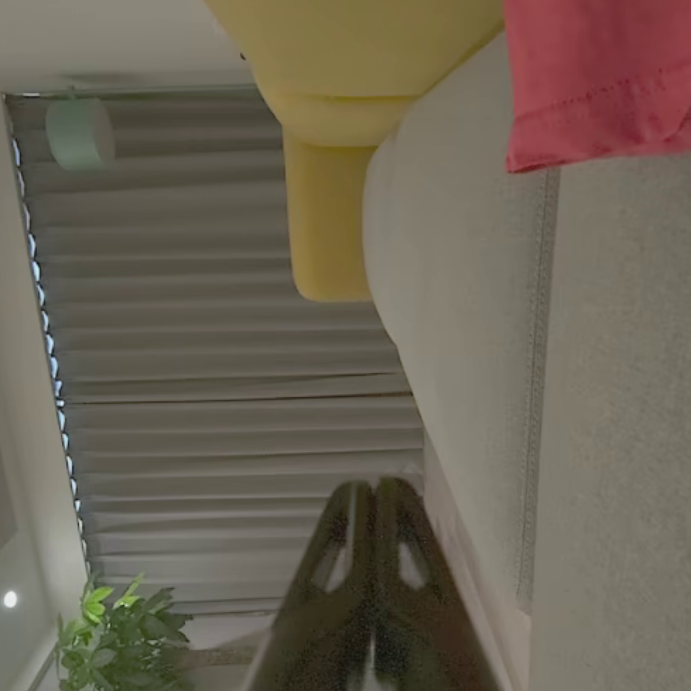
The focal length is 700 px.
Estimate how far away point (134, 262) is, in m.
3.653
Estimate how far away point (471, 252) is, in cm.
64.2
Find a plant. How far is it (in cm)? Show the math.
Location: (123, 642)
Opposite edges: (59, 673), (179, 658)
Apparent span = sqrt((179 - 59)^2 + (673 - 658)^2) = 121 px
Real span ≈ 58.5 cm
Distance from the camera = focal length * real span / apparent span = 700 * 58.5 / 121 = 338.4 cm
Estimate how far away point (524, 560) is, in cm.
63.0
